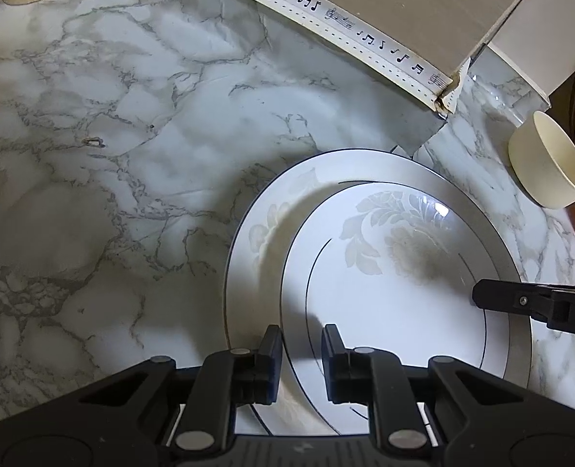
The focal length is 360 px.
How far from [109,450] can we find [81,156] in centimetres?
19.6

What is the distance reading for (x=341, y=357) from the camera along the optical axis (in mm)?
111

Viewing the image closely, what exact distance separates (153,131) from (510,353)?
27.4 cm

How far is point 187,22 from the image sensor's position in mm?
282

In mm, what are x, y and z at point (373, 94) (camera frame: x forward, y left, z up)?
(262, -65, 108)

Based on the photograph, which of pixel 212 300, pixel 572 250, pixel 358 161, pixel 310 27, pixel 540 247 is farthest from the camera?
pixel 572 250

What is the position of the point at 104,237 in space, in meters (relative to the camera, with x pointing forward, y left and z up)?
(0.183, 0.101, -0.002)

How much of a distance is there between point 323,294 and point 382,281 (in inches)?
1.56

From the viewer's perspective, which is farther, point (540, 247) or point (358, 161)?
point (540, 247)

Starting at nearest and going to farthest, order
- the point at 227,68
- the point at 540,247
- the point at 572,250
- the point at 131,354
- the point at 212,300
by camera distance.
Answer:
1. the point at 131,354
2. the point at 212,300
3. the point at 227,68
4. the point at 540,247
5. the point at 572,250

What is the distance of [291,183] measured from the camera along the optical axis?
0.191 metres

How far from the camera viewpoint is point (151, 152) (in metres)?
0.215

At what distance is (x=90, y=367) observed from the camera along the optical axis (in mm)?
152

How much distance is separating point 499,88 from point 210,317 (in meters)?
0.470

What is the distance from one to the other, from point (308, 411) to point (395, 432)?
10.1 cm

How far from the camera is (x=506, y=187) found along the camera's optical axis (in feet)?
1.093

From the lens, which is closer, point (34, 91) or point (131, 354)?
point (131, 354)

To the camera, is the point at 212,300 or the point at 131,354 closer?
the point at 131,354

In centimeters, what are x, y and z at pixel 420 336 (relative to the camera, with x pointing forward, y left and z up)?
(19.4, -7.6, -5.9)

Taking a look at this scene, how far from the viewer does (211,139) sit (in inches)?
9.22

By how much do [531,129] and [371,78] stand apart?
0.205 m

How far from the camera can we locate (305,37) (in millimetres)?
252

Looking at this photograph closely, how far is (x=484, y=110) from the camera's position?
39.4 cm
